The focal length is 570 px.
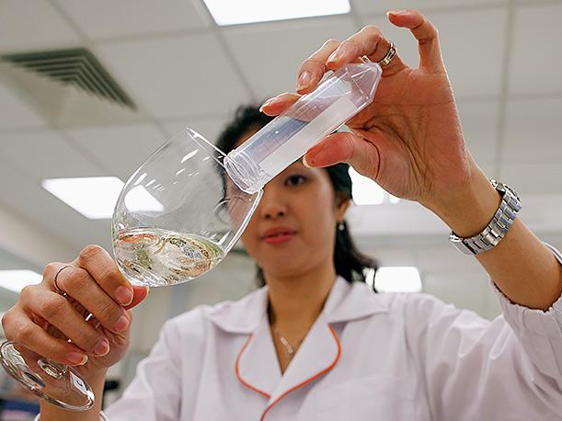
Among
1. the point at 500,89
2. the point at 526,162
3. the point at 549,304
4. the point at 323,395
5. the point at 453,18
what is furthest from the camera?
the point at 526,162

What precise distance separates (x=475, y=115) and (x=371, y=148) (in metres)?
2.74

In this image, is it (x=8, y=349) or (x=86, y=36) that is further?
(x=86, y=36)

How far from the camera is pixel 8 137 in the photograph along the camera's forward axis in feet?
13.0

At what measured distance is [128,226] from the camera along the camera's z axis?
2.24 feet

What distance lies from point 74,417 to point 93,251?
33 centimetres

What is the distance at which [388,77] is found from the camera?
0.81 m

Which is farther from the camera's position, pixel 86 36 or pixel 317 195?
pixel 86 36

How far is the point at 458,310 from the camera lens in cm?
122

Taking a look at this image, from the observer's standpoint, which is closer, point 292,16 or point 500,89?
point 292,16

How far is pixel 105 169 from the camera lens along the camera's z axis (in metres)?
4.31

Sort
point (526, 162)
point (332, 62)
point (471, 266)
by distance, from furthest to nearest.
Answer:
point (471, 266), point (526, 162), point (332, 62)

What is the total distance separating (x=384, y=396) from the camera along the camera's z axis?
1.15m

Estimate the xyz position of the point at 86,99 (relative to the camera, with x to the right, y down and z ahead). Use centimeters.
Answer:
(-118, -67, 344)

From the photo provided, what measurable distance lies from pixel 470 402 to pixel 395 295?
0.36m

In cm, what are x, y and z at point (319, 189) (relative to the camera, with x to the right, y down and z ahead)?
(9, -5, 136)

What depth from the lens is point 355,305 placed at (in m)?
1.36

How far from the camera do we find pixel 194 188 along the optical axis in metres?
0.69

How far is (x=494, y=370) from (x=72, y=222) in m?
5.33

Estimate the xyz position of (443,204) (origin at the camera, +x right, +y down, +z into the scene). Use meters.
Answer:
(0.24, -0.01, 0.84)

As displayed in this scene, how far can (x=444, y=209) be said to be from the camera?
84 centimetres

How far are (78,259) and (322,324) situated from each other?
0.72m

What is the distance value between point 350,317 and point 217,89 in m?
2.15
